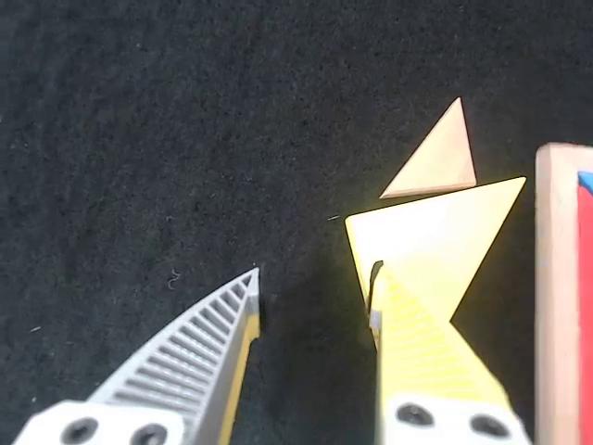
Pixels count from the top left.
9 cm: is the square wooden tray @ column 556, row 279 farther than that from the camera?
yep

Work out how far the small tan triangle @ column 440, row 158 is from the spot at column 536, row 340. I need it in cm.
It's about 7.4 cm.

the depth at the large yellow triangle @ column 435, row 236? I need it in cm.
14.9 cm or so.

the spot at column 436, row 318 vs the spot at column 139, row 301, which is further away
The spot at column 139, row 301 is more distant.

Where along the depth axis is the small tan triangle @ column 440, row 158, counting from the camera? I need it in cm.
It's about 16.0 cm away.

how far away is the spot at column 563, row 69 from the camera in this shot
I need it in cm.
Close to 16.8 cm.

